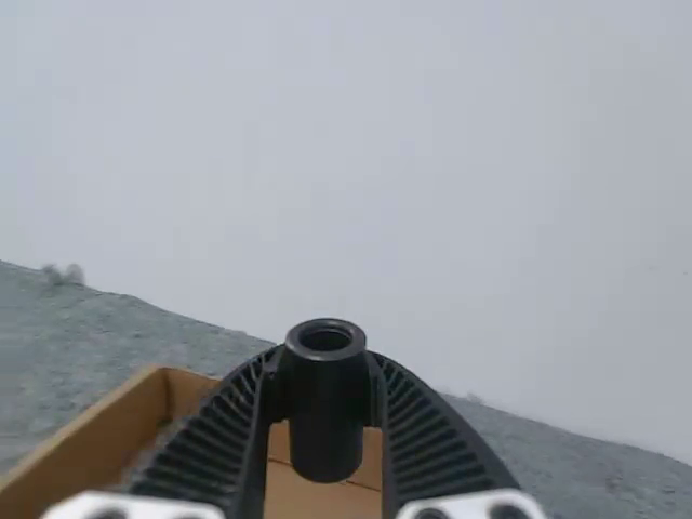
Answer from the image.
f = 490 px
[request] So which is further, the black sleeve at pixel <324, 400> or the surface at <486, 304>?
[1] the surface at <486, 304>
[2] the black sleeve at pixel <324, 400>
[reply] [1]
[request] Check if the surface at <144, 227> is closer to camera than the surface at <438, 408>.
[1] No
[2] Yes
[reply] [1]
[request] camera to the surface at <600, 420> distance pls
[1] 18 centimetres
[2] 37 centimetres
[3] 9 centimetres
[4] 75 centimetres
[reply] [2]
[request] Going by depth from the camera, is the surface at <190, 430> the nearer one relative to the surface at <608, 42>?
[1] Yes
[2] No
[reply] [1]
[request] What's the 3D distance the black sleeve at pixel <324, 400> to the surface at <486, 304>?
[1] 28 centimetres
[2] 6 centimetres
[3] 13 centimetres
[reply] [1]
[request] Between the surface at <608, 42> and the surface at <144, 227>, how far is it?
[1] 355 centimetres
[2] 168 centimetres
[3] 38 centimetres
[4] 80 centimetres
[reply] [3]
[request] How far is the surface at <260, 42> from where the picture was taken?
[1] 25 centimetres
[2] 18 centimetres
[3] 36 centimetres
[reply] [3]
